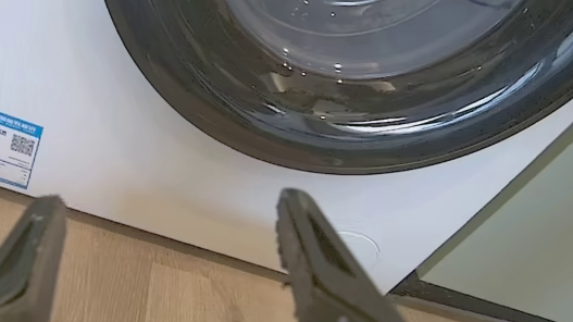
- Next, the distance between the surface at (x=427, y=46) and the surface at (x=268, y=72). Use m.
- 0.156 m
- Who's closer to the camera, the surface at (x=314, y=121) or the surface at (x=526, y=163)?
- the surface at (x=314, y=121)
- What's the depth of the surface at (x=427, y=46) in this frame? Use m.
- 0.546 m
